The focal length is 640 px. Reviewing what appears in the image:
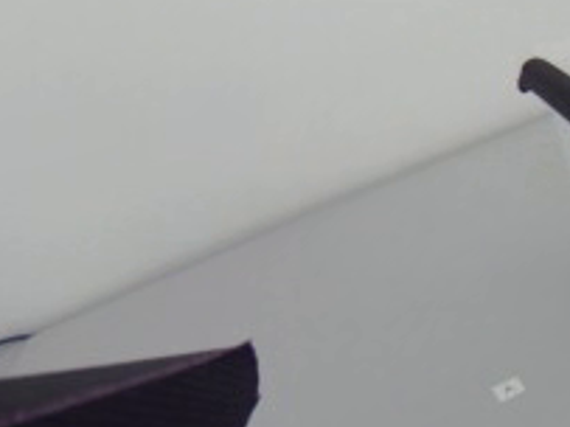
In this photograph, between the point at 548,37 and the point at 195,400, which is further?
the point at 548,37

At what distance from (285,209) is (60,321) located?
313mm

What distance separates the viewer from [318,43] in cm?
65.7

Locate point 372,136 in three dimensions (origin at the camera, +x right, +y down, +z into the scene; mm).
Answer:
(96, -86, 702)

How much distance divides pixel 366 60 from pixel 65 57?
32.4cm

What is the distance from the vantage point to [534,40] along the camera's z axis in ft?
2.208

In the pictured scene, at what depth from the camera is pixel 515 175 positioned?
0.609 m

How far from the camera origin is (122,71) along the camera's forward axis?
64.9 centimetres

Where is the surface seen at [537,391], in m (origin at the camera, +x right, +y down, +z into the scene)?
(0.152, 0.113, 0.361)

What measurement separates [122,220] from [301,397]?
34.6cm

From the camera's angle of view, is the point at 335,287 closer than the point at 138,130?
Yes

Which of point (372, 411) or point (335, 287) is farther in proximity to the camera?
point (335, 287)

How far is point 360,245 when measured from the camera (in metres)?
0.613

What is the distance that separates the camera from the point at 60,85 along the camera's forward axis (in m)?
0.648

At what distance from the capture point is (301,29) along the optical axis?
2.131 feet

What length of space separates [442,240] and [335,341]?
142 millimetres

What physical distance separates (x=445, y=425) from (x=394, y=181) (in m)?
0.378

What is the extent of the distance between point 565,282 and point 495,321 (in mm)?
62

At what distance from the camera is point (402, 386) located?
1.378ft

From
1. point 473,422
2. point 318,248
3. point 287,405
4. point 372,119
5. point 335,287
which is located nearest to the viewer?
point 473,422

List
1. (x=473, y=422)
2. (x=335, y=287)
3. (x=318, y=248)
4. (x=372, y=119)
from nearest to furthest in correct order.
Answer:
(x=473, y=422)
(x=335, y=287)
(x=318, y=248)
(x=372, y=119)

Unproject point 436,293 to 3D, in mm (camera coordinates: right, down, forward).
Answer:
(120, 65, 497)

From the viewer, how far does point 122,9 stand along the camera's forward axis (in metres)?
0.625
